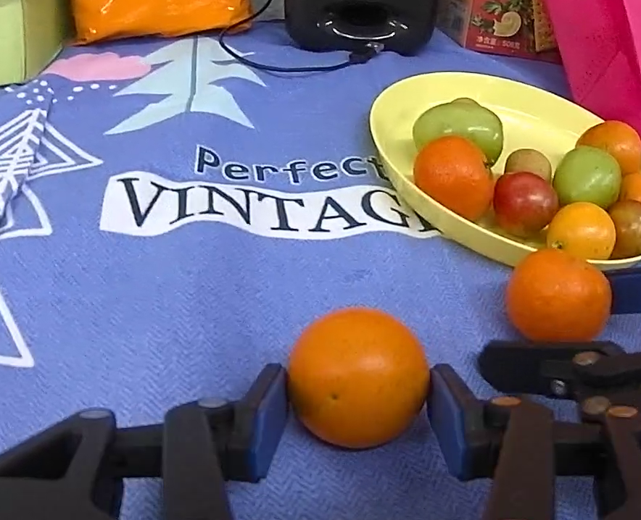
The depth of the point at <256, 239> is 22.6 cm.
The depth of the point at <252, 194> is 25.1 cm.
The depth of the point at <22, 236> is 20.7 cm.
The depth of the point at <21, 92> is 30.4 cm.
